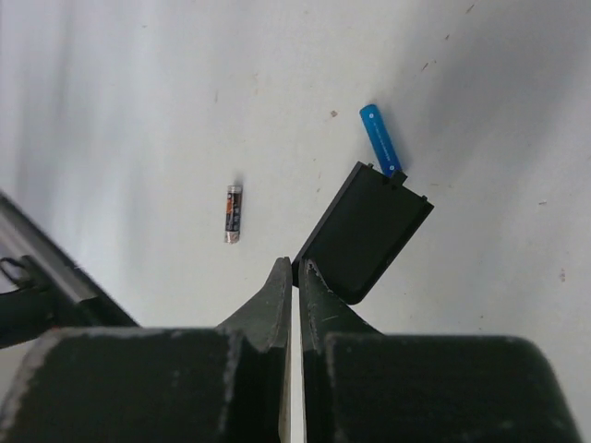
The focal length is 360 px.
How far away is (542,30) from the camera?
0.157 meters

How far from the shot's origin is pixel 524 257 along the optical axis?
0.169m

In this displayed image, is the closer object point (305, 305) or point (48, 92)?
point (305, 305)

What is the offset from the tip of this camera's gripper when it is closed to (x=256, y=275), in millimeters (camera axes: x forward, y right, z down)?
(117, -31, 21)

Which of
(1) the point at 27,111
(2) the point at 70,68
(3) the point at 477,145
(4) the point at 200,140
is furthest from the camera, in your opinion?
(1) the point at 27,111

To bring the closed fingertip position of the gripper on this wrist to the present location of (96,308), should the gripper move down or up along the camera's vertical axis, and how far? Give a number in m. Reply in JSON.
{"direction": "down", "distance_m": 0.082}

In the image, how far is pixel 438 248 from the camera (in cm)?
19.1

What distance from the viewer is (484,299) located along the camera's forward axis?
18.0 cm

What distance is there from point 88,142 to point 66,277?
18.0cm

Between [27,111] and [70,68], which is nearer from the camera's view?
[70,68]

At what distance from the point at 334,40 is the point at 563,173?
141mm

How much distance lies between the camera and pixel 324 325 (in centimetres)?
8.1

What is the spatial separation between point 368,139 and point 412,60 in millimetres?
46

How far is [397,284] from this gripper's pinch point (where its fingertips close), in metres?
0.082

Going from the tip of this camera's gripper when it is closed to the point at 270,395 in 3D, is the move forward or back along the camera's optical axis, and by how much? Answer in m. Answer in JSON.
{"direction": "back", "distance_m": 0.095}

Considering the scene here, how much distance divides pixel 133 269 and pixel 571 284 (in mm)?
352

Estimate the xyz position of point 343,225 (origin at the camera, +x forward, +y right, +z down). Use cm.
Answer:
(14.0, 1.7, 0.1)

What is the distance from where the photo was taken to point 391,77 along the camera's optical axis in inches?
7.74

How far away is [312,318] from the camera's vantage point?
8.5 centimetres

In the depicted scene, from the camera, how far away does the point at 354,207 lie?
0.454 ft

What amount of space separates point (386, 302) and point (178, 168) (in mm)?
202

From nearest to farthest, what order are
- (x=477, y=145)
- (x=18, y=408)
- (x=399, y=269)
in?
1. (x=18, y=408)
2. (x=477, y=145)
3. (x=399, y=269)

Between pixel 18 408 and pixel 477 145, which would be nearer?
pixel 18 408

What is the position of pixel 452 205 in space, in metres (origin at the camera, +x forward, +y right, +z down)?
(0.185, 0.079, -0.009)

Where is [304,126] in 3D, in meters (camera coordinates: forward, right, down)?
(0.231, 0.003, -0.062)

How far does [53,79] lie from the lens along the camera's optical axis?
1.398 feet

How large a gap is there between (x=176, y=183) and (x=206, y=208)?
0.137 feet
